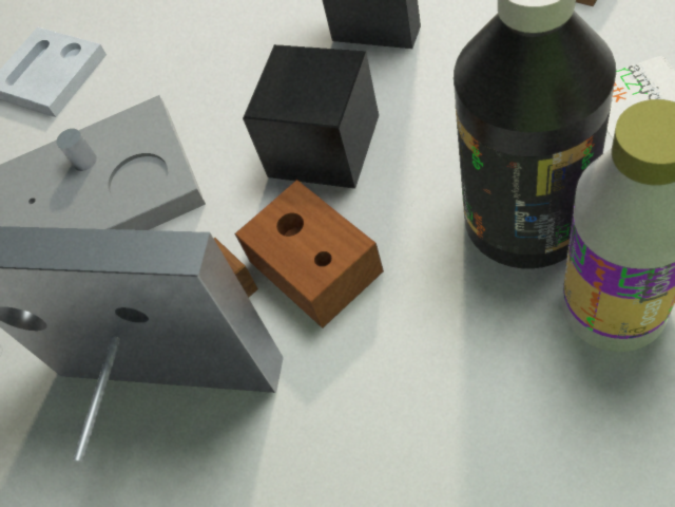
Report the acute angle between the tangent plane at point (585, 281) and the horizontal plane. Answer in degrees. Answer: 90 deg
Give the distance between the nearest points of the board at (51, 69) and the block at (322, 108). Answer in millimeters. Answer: 161mm
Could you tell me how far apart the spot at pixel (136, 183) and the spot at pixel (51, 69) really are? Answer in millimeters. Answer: 139mm
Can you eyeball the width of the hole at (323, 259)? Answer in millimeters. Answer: 10mm
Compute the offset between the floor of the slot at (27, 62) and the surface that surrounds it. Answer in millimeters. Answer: 8mm
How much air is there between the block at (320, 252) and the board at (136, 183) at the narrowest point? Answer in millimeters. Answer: 53mm
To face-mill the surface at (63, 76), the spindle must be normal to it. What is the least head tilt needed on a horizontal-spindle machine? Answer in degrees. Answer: 89 deg
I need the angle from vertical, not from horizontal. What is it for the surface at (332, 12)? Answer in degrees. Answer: 0 deg
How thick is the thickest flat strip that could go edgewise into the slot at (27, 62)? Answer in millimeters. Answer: 12mm
